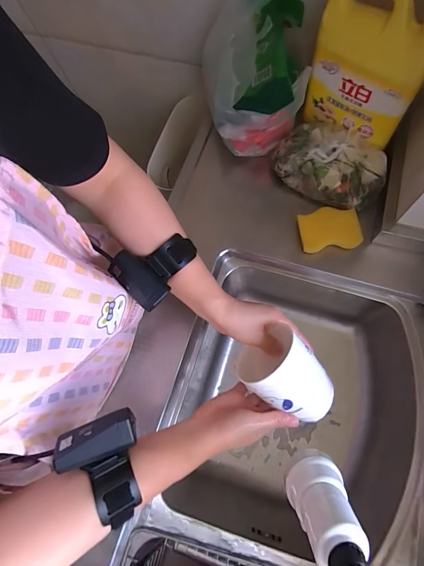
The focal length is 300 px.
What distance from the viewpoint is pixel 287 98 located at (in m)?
0.429

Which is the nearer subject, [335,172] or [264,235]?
[335,172]

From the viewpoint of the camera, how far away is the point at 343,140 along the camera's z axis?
1.578 feet

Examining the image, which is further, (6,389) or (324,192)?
(324,192)

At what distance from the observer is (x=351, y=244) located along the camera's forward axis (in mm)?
496

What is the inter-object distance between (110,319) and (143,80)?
694 millimetres

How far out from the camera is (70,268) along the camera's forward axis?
262 mm

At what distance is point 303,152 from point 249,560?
62.6cm

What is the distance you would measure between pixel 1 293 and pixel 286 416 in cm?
30.4

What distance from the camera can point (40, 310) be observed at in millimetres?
250

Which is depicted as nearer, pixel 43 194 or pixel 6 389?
pixel 6 389

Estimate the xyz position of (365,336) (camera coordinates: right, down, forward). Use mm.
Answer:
(341, 112, 633)

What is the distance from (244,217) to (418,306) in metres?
0.404

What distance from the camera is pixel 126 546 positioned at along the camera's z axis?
459mm

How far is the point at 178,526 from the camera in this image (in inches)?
18.09

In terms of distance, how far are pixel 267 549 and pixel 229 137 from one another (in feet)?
2.125

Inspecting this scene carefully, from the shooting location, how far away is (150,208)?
34.7cm

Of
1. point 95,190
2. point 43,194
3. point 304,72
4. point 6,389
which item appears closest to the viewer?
point 6,389

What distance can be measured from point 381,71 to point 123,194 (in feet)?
1.420

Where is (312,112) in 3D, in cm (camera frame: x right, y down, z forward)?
(19.5, -32.6, 53.7)

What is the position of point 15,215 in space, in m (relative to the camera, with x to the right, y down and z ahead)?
(-0.128, -0.047, 0.220)

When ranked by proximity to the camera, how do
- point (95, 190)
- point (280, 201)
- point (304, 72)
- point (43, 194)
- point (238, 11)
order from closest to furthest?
point (43, 194)
point (95, 190)
point (304, 72)
point (238, 11)
point (280, 201)

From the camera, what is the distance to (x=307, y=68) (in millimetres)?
420
